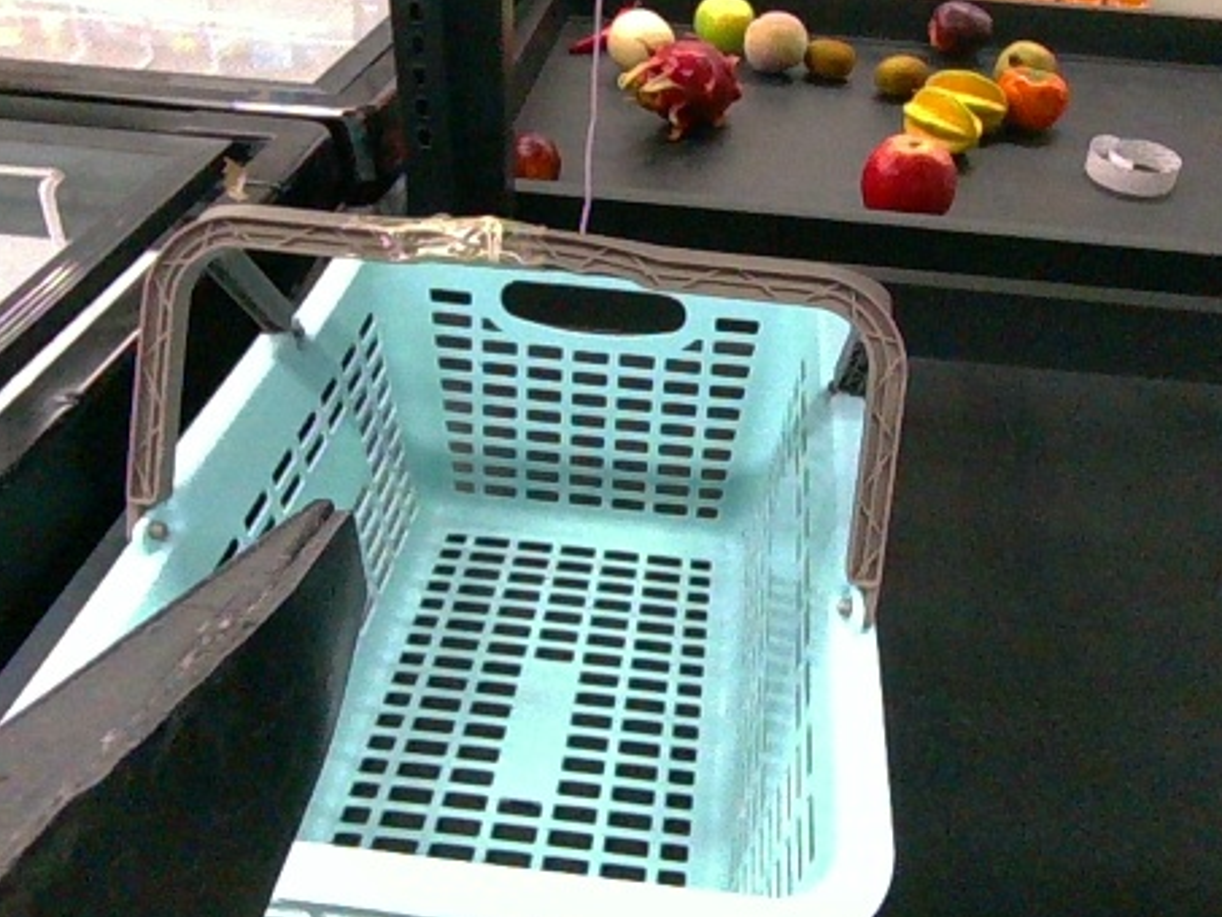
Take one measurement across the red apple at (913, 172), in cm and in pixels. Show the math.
Real size ≈ 9.1 cm
Edge pixels: (864, 169), (956, 176)
Apparent size = √((956 - 864)² + (176 - 169)²) = 92 px
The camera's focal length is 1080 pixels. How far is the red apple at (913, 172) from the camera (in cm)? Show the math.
Distance = focal length × real size / apparent size = 1080 × 9.1 / 92 = 106.8 cm
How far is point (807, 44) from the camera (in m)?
1.440
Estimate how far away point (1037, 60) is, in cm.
136.7
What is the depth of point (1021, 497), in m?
0.762
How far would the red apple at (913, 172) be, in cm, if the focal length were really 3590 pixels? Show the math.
Distance = focal length × real size / apparent size = 3590 × 9.1 / 92 = 355.1 cm
